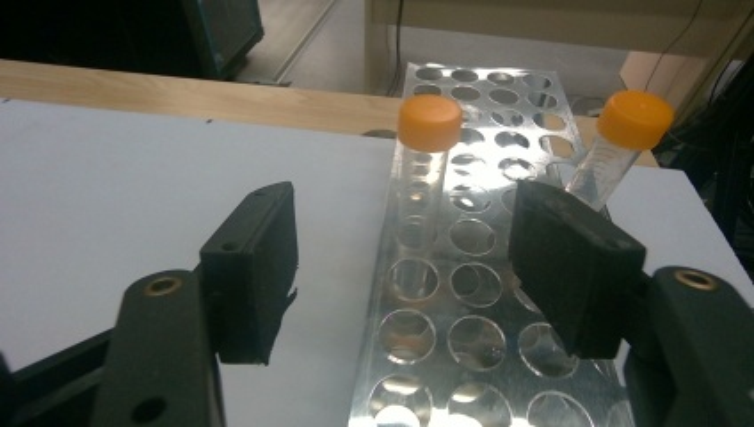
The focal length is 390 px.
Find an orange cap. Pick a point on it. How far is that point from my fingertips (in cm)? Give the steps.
Where the fingertips would meet: at (407, 236), depth ~ 11.2 cm
Orange cap: at (431, 112), depth ~ 12.4 cm
Ahead = object depth - fingertip depth = 12.4 - 11.2 = 1.2 cm
Right of the fingertips ~ 0.9 cm
Down from the fingertips ~ -3.9 cm
Distance = sqrt(ahead**2 + right**2 + down**2) = sqrt(1.2**2 + 0.9**2 + (-3.9)**2) = 4.2 cm
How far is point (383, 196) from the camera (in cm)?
28.1
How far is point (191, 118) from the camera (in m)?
0.34
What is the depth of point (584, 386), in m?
0.12
